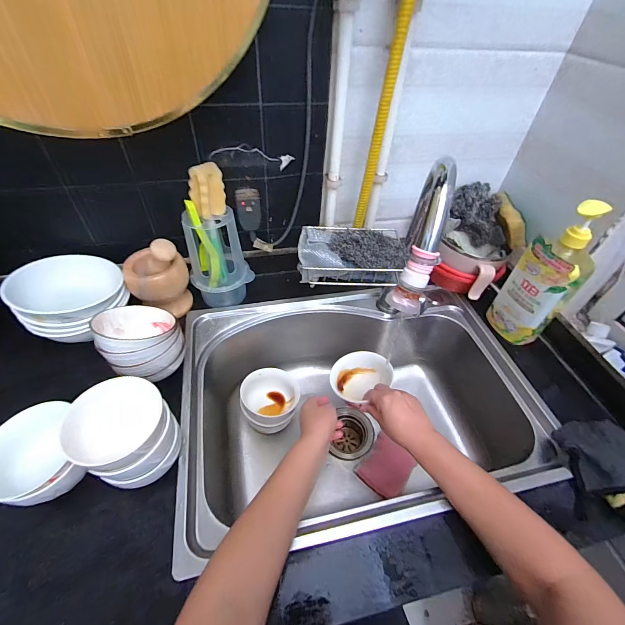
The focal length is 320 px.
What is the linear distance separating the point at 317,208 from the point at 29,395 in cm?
63.7

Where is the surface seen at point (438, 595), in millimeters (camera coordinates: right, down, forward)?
(143, 319, 363)

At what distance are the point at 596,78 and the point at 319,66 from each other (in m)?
0.45

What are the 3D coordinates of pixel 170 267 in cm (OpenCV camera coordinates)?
(-24.9, -8.0, 56.5)

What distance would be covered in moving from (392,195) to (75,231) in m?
0.61

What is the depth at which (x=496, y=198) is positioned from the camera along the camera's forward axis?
645 mm

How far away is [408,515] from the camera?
448mm

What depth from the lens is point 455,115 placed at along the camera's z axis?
1.938ft

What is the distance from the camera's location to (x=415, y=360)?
769 millimetres

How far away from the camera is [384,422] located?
1.617ft

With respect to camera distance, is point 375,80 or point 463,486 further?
point 375,80

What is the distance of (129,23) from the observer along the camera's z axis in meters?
0.33

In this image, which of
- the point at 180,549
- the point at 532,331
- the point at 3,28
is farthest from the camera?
the point at 532,331

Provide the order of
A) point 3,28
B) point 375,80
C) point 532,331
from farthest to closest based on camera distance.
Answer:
1. point 532,331
2. point 375,80
3. point 3,28

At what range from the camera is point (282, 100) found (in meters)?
0.51

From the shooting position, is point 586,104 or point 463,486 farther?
point 586,104

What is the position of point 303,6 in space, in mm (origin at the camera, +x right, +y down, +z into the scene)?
(-12, -408, 430)

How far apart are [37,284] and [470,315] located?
80.9 centimetres

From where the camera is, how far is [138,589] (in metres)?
0.37

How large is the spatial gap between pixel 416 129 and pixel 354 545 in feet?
2.19

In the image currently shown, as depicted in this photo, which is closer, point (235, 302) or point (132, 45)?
point (132, 45)

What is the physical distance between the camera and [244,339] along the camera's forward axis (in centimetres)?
65.7

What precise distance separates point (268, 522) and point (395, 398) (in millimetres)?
249
